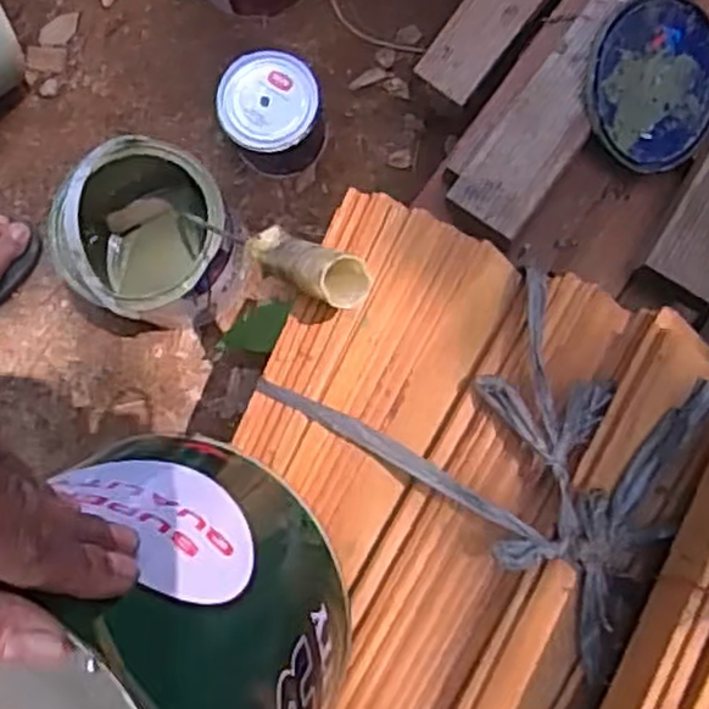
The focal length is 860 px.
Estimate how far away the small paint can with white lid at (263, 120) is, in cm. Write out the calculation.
Endpoints: (269, 49), (270, 175)
Physical span: about 14.1 cm
Apparent span = sqrt((270 - 269)^2 + (175 - 49)^2) = 126 px
Distance = focal length * physical span / apparent span = 860 * 14.1 / 126 = 96.2 cm
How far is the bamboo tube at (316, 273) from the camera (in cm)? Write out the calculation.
Endpoints: (252, 235), (367, 295)
Physical span: about 7.8 cm
Apparent span = sqrt((367 - 252)^2 + (295 - 235)^2) = 130 px
Distance = focal length * physical span / apparent span = 860 * 7.8 / 130 = 51.6 cm
